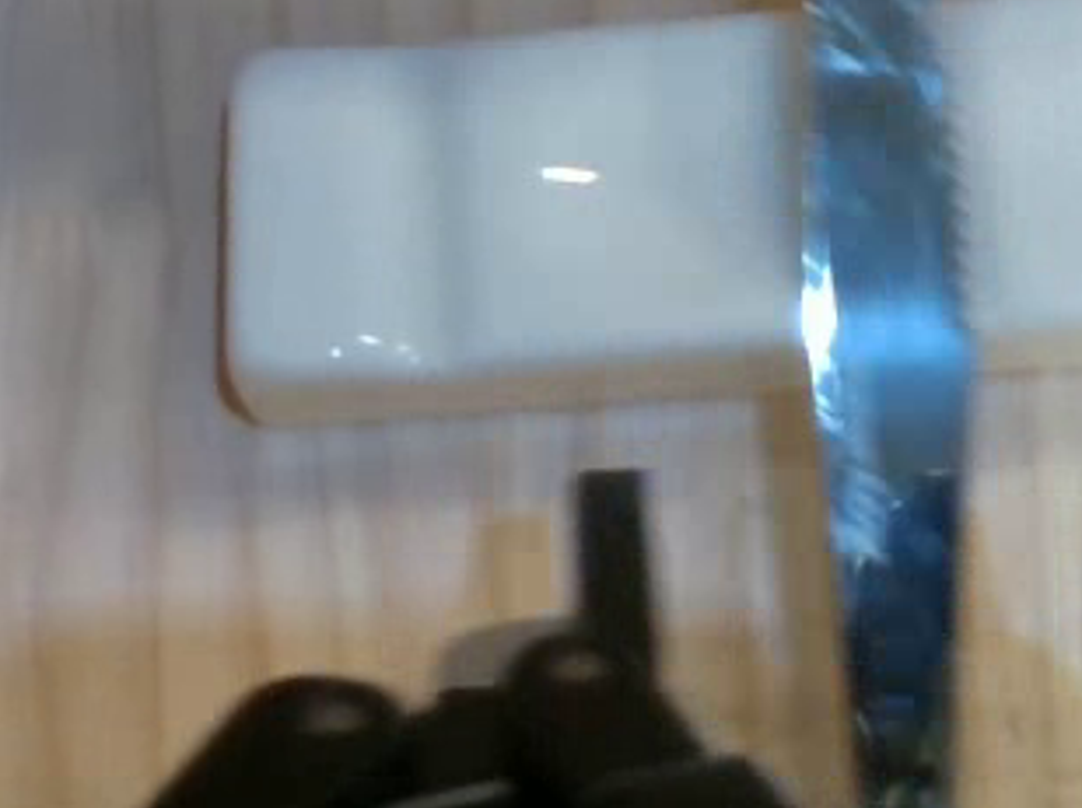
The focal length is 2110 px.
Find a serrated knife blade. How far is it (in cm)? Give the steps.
Position in the image: (880, 288)
Opposite edges: (803, 311), (968, 311)
Apparent span = 968 - 803 = 165 px
True span ~ 1.8 cm
Depth = focal length * true span / apparent span = 2110 * 1.8 / 165 = 23.0 cm
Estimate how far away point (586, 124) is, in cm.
24.5
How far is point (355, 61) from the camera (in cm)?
25.1
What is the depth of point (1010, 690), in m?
0.24
